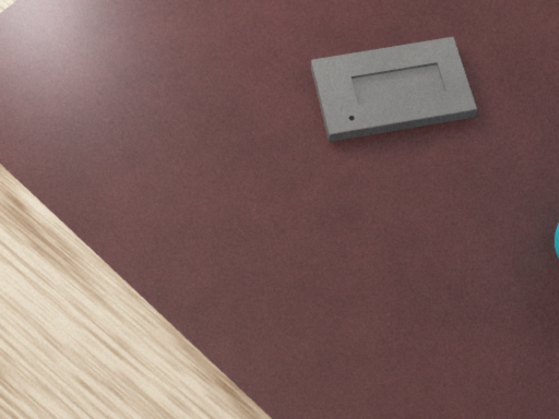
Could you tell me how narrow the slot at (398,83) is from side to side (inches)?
1.0
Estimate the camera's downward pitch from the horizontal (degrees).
66
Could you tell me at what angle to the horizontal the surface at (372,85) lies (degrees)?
0
